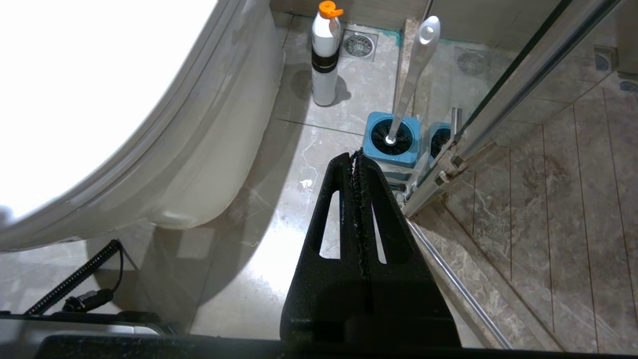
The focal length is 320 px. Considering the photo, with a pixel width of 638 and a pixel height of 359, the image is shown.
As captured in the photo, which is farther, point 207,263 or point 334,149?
point 334,149

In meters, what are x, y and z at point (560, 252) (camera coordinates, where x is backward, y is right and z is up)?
(-0.654, 0.506, -0.150)

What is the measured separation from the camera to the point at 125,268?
682mm

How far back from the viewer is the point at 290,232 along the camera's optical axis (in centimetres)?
70.4

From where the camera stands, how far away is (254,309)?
64.8cm

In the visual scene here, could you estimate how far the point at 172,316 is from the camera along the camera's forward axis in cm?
64.4

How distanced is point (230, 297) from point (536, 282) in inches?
24.59

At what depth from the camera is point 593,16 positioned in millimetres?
206

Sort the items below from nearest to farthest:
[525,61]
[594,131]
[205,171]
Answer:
[525,61], [205,171], [594,131]

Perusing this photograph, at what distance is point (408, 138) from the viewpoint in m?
0.601

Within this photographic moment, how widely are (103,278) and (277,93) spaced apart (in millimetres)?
586

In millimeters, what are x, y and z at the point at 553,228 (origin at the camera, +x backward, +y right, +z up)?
(-673, 504, -101)

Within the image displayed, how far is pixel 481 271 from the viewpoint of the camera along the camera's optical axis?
622 mm

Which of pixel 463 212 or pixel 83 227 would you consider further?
pixel 463 212

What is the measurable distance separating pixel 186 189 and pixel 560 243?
757mm

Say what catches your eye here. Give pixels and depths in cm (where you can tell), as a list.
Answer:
- orange cap [327,9]
- brush handle [413,75]: 41.2 cm

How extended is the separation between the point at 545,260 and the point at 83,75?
0.828 metres

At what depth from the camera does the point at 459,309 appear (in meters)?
0.606
